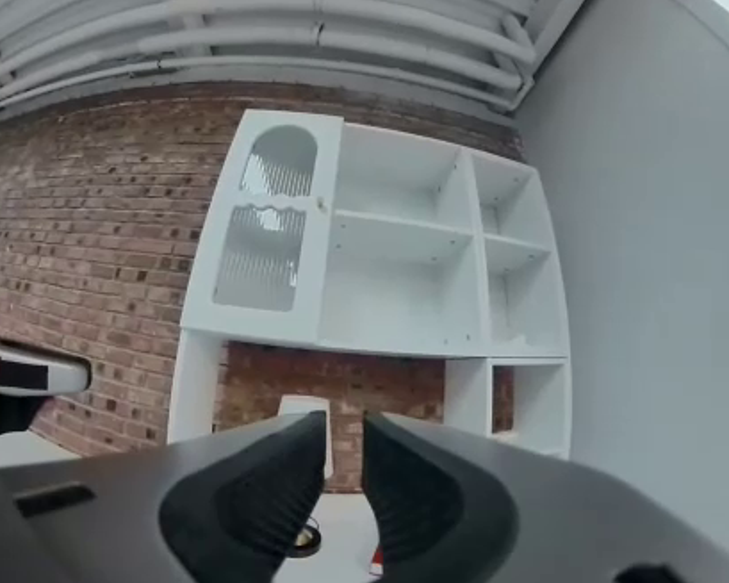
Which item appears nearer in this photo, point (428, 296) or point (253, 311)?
point (253, 311)

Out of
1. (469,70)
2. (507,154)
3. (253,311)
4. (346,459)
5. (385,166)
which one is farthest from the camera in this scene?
(507,154)

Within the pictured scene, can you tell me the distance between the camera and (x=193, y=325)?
1.681ft

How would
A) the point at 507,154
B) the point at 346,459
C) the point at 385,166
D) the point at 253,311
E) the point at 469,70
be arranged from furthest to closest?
the point at 507,154, the point at 469,70, the point at 385,166, the point at 346,459, the point at 253,311

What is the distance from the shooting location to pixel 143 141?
942 mm

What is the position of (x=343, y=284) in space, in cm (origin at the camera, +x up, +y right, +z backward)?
(2.3, -6.9, -86.1)

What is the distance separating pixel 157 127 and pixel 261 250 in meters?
1.122

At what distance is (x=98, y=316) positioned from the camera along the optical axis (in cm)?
74.0

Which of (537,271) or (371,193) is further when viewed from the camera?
(371,193)

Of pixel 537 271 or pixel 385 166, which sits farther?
pixel 385 166

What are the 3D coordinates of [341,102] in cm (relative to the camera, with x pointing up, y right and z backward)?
(96.0, -10.6, -118.4)

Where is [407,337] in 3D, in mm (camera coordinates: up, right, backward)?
(-149, 137, -854)

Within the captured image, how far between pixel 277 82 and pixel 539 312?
63.36 inches

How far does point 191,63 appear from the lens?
95.7 cm

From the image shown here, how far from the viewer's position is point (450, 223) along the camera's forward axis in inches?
34.05

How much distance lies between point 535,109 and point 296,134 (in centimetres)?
138.8

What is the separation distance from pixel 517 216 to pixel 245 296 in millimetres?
968

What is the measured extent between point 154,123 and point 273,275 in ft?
4.044

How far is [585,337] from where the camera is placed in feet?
2.893

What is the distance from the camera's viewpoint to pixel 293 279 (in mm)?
579

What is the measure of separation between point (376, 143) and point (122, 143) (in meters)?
1.267

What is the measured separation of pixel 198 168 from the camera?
0.957 metres

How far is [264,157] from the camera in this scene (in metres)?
0.649
